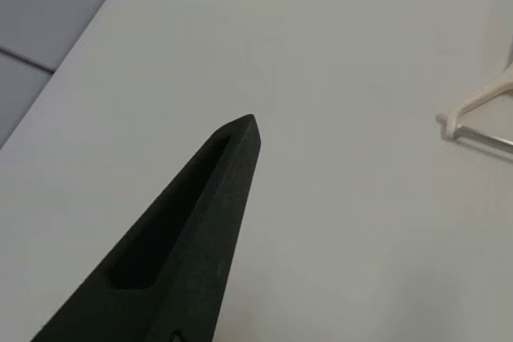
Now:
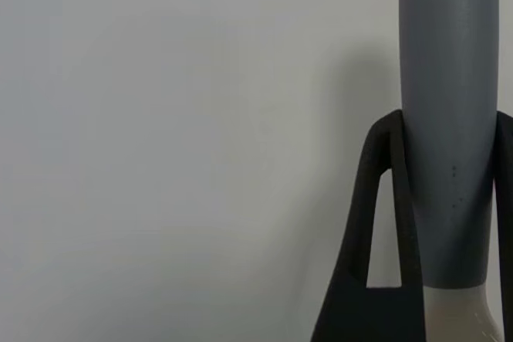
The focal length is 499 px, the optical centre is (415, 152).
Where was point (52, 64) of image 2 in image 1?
out of view
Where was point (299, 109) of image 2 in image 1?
[464, 20]
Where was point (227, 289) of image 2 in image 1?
[398, 98]
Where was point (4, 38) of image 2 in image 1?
out of view
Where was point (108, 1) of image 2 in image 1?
out of view
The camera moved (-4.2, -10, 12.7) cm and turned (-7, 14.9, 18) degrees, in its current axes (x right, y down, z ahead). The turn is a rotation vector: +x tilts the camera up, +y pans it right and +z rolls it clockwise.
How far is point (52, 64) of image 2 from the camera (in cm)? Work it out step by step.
Match in image 1: out of view, so can't triangulate
Estimated depth ≈ 17.4 cm
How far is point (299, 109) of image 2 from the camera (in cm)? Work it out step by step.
Match in image 1: (464, 20)
Lens distortion: small
With the camera's turn undone = (464, 20) rotated by (7, -14.9, -18) degrees = (278, -39)
Parallax in y = -39 − 109 = -148 px
Pixels from centre = -39 − 152 = -191 px
Depth = (focal length × move down − pixels from centre × move ahead) ÷ parallax = (499 × (-10) − (-191) × 12.7) ÷ (-148) = (-4990 − (-2425.7)) ÷ (-148) = -2564.3 ÷ (-148) = 17.3 cm
